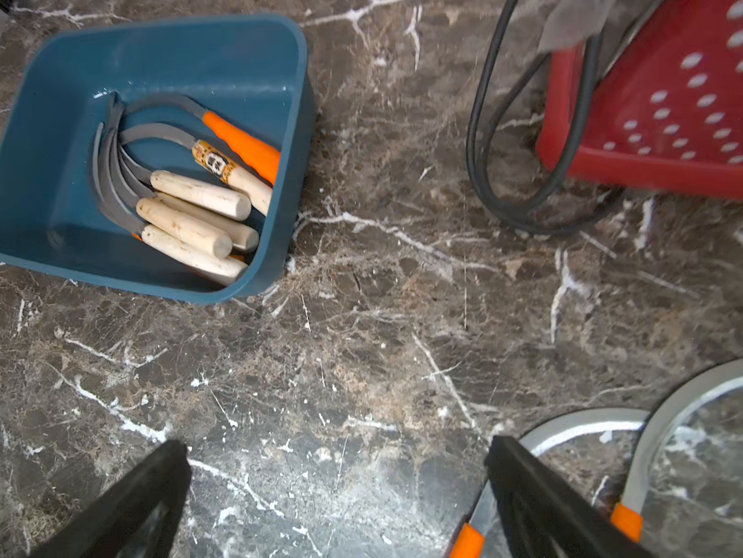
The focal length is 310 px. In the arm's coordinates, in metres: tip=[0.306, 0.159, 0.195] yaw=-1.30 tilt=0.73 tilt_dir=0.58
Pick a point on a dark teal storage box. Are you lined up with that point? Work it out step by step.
Dark teal storage box: at (233, 61)
Where the gripper would land, going straight down: (396, 390)
Error right in the image ≈ -0.152 m
Error up in the image ≈ 0.305 m
Image right, in the arm's axes = (cos(yaw), sin(yaw)) = (cos(-1.30), sin(-1.30)) = (0.267, -0.964)
Image up, in the arm's axes = (-sin(yaw), cos(yaw)) = (0.964, 0.267)
Move = error right · image right + error up · image up = -0.152 · (0.267, -0.964) + 0.305 · (0.964, 0.267) = (0.253, 0.228) m
New position = tip + move = (0.306, 0.159) + (0.253, 0.228) = (0.559, 0.387) m
Distance to move = √(0.253² + 0.228²) = 0.341 m
Lined up (within 0.02 m)? 0.341 ≥ 0.02, so no
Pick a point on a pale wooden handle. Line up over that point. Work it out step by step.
Pale wooden handle: at (217, 198)
Where the gripper would land, going straight down: (396, 390)
Error right in the image ≈ -0.156 m
Error up in the image ≈ 0.162 m
Image right, in the arm's axes = (cos(yaw), sin(yaw)) = (cos(-1.30), sin(-1.30)) = (0.267, -0.964)
Image up, in the arm's axes = (-sin(yaw), cos(yaw)) = (0.964, 0.267)
Move = error right · image right + error up · image up = -0.156 · (0.267, -0.964) + 0.162 · (0.964, 0.267) = (0.115, 0.194) m
New position = tip + move = (0.306, 0.159) + (0.115, 0.194) = (0.421, 0.353) m
Distance to move = √(0.115² + 0.194²) = 0.226 m
Lined up before moving (within 0.02 m)? 0.226 ≥ 0.02, so no
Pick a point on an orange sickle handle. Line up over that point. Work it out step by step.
Orange sickle handle: at (261, 156)
Where the gripper would land, going straight down: (396, 390)
Error right in the image ≈ -0.122 m
Error up in the image ≈ 0.207 m
Image right, in the arm's axes = (cos(yaw), sin(yaw)) = (cos(-1.30), sin(-1.30)) = (0.267, -0.964)
Image up, in the arm's axes = (-sin(yaw), cos(yaw)) = (0.964, 0.267)
Move = error right · image right + error up · image up = -0.122 · (0.267, -0.964) + 0.207 · (0.964, 0.267) = (0.167, 0.173) m
New position = tip + move = (0.306, 0.159) + (0.167, 0.173) = (0.473, 0.332) m
Distance to move = √(0.167² + 0.173²) = 0.240 m
Lined up before moving (within 0.02 m)? 0.240 ≥ 0.02, so no
